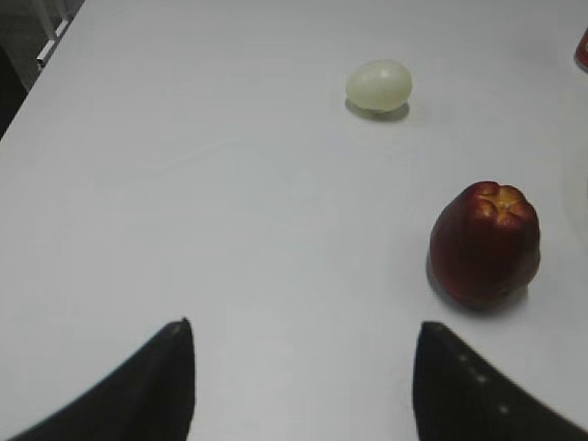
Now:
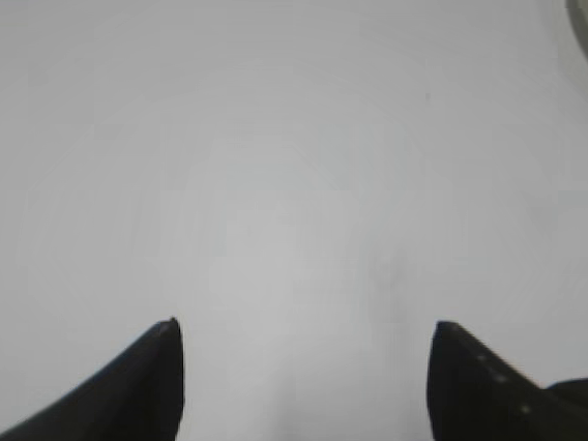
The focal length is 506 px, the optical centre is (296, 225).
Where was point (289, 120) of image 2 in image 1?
[343, 240]
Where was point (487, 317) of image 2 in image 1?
out of view
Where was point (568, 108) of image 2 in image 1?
[587, 277]
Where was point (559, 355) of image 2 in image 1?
out of view
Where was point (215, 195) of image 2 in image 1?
[270, 287]
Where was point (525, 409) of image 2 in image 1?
on the gripper
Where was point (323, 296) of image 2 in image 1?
[351, 396]
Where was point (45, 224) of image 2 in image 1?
[119, 283]
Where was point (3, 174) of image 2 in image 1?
[96, 237]
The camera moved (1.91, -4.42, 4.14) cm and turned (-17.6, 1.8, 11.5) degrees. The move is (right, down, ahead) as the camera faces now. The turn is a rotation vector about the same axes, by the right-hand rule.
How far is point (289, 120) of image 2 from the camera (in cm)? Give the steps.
Match in image 1: (343, 240)
Lens distortion: small
Without the rotation = (343, 240) rotated by (17.6, -1.8, -11.5) degrees = (315, 73)
Parallax in y = 73 - 120 = -47 px
Pixels from centre = 73 - 225 = -152 px
Depth = (focal length * move down - pixels from centre * move ahead) / parallax = (506 * (-4.42) - (-152) * 4.14) / (-47) = (-2236.52 - (-629.28)) / (-47) = -1607.24 / (-47) = 34.2 cm
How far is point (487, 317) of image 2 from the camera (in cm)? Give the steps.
Match in image 1: out of view, so can't triangulate
Depth ~ 29.5 cm
